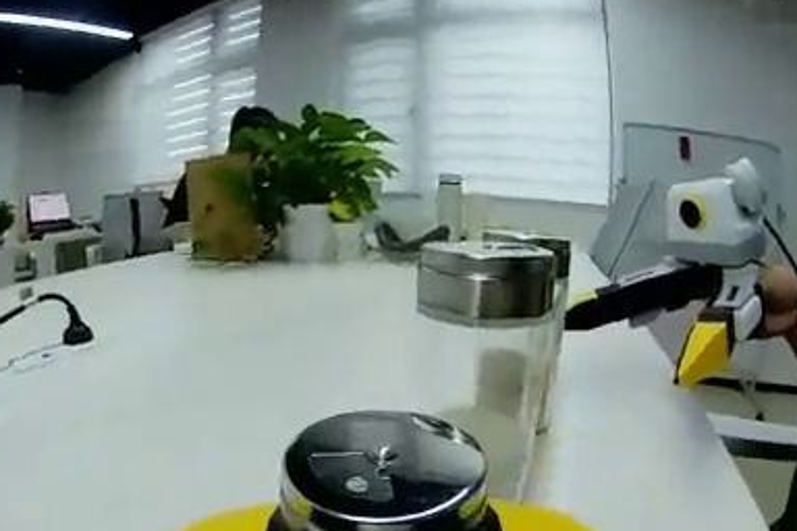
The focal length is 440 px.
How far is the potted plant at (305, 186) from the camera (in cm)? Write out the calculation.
True span ≈ 31.2 cm
Edge pixels: (253, 205), (384, 158)
Span in the image = √((384 − 253)² + (205 − 158)²) = 139 px
Distance from the camera = focal length × true span / span in the image = 440 × 31.2 / 139 = 98.8 cm
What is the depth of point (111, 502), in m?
0.17
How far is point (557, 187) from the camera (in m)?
2.17
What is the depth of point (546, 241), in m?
0.23
